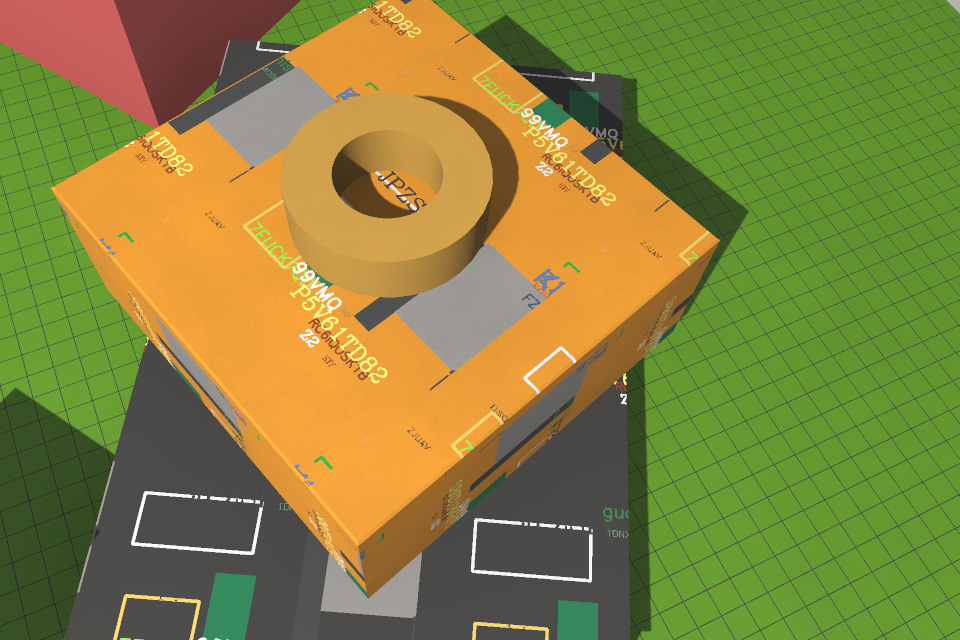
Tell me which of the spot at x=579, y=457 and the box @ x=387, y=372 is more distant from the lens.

The spot at x=579, y=457.

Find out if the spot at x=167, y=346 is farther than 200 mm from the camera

Yes.

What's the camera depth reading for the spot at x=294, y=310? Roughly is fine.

264 mm.

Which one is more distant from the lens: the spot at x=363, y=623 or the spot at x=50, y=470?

The spot at x=50, y=470.

